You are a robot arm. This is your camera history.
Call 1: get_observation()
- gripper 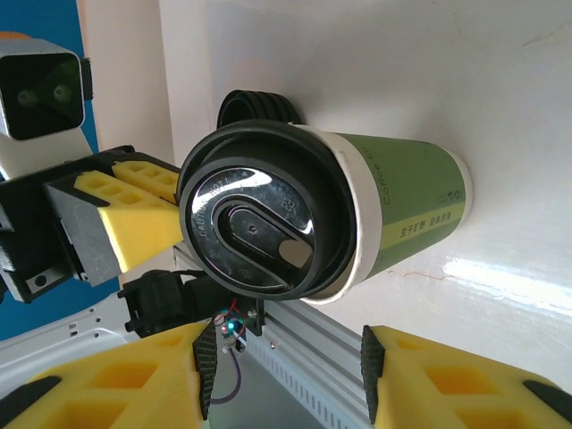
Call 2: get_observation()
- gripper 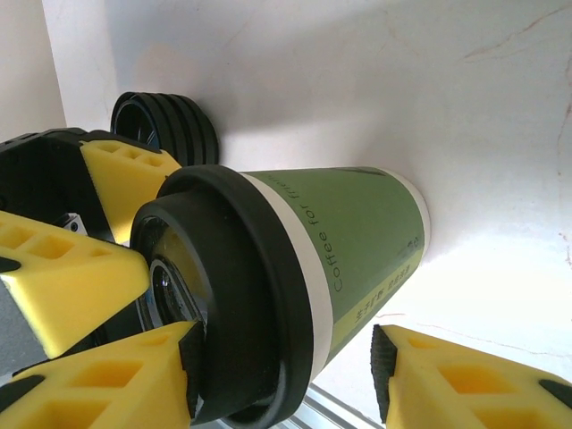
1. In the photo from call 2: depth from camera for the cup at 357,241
11.5 centimetres.
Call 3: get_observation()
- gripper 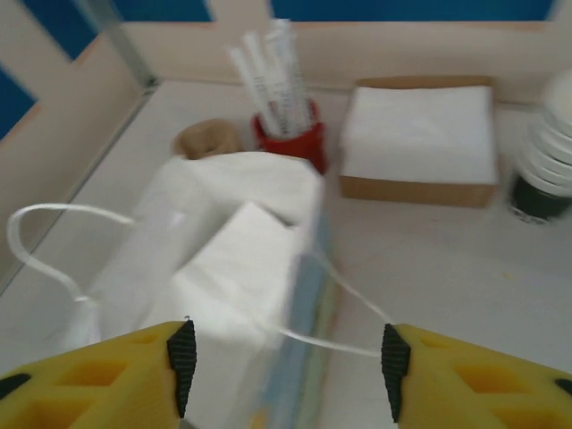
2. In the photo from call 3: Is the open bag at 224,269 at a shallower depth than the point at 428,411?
No.
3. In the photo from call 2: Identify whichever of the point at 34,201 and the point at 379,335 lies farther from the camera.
The point at 34,201.
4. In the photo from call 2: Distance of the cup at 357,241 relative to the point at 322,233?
1.7 centimetres.
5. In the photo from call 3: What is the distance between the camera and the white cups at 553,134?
33.6 centimetres.
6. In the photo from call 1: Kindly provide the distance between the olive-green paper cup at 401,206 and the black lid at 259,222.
6.2 centimetres.
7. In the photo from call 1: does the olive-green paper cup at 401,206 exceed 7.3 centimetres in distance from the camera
Yes.
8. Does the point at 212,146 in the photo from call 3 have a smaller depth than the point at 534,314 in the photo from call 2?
No.
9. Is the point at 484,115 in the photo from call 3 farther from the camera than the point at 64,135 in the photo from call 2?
Yes.
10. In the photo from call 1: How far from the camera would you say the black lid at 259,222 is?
14.5 centimetres.
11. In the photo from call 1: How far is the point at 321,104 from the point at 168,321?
33.2 centimetres.
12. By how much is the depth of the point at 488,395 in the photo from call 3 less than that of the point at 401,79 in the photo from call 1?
17.7 centimetres.
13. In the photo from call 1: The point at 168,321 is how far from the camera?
45.4 centimetres.
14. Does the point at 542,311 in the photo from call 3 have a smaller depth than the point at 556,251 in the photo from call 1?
No.
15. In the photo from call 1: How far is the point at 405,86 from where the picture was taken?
23.6 centimetres.
